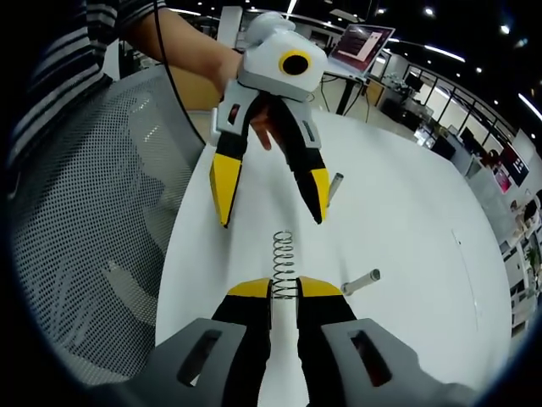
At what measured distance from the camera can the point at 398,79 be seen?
3.42m

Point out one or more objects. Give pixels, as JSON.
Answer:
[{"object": "spring", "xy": [284, 259]}, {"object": "mesh chair seat", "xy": [94, 213]}]

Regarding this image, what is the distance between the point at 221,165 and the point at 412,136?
5.07 meters

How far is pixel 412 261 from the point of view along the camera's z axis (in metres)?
0.22

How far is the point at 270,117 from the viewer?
7.08 inches

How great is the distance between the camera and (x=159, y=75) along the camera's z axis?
16.9 centimetres

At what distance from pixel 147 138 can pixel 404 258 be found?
0.41 meters

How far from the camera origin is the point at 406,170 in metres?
0.40

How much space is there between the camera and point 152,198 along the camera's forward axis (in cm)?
19.1

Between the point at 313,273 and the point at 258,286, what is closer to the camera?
the point at 258,286

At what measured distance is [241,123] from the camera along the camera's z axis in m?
0.13

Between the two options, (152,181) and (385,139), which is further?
(385,139)

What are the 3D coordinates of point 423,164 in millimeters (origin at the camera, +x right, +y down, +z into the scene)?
(513, -128, 477)

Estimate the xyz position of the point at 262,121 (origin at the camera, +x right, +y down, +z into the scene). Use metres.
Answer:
(-0.019, -0.091, 0.193)

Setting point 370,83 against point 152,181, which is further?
point 370,83

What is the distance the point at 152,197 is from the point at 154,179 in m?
0.02

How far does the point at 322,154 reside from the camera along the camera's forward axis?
0.35 metres

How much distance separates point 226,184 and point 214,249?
0.329 ft
